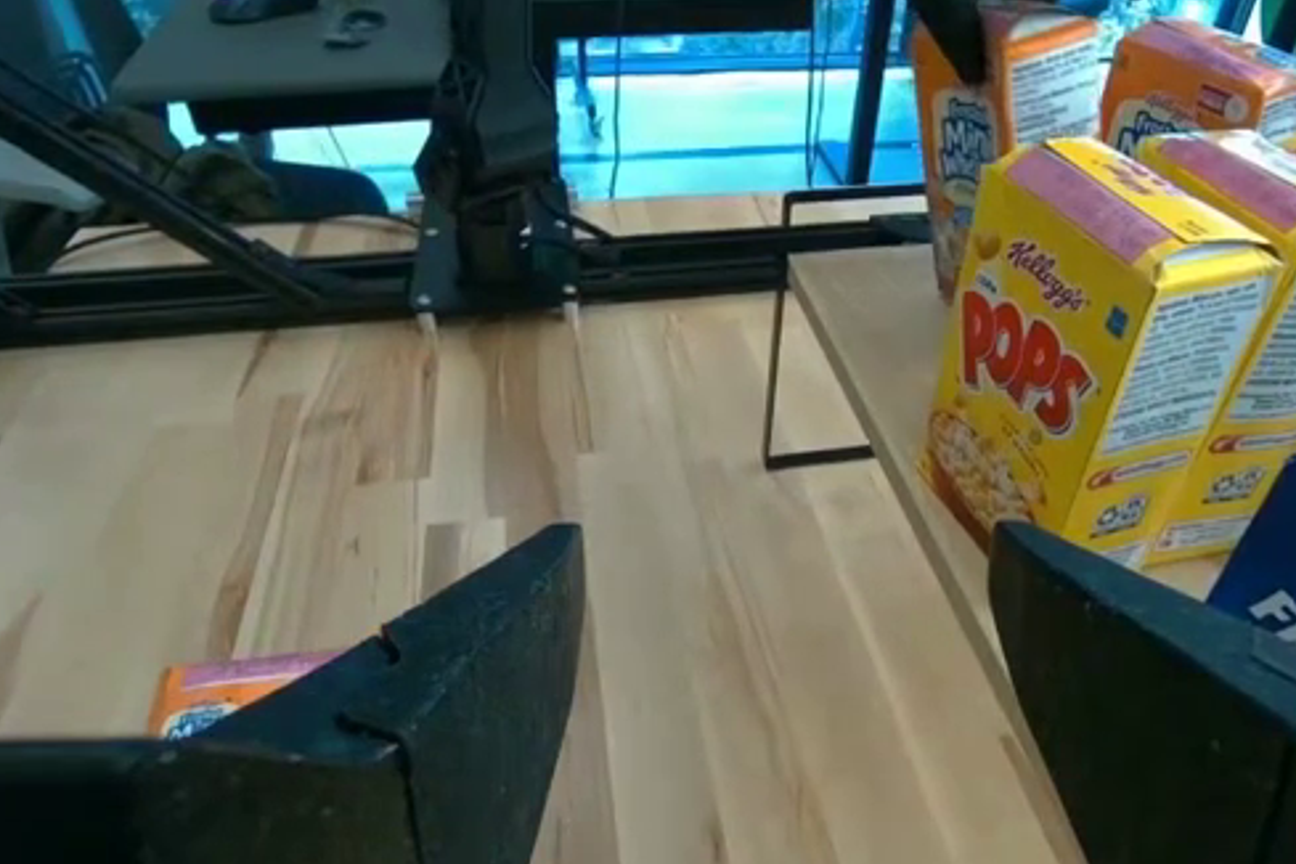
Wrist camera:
With columns numbered from the left edge, is the column shift that would bring the yellow box at column 1114, row 276 to the centre negative or positive?
Answer: negative
Which image half, left or right, should the arm drop a lid in so it is on the other side from the part of the orange box at column 1196, row 78?
Answer: left
